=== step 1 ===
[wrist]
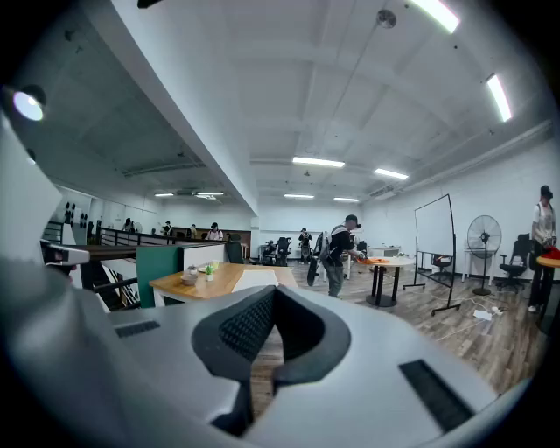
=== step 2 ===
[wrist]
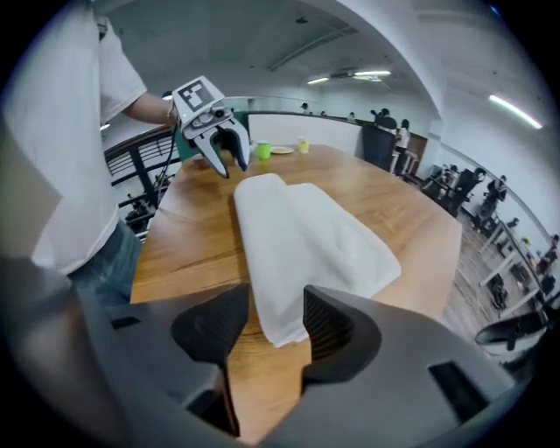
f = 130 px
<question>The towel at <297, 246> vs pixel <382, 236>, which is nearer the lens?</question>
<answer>towel at <297, 246></answer>
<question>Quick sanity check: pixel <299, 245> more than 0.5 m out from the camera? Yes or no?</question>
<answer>No.</answer>
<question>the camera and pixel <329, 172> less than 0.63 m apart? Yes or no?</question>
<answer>Yes.</answer>
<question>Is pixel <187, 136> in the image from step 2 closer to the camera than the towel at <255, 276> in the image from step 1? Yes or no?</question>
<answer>Yes.</answer>
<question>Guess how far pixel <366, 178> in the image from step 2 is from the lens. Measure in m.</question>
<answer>0.46</answer>
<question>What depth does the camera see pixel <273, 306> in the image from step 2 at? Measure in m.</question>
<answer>0.14</answer>
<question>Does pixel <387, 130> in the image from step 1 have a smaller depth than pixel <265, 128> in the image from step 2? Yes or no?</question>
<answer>No.</answer>
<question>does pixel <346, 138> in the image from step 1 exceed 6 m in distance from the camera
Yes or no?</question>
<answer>No.</answer>
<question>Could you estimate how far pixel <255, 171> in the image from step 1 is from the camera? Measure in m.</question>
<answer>4.37</answer>
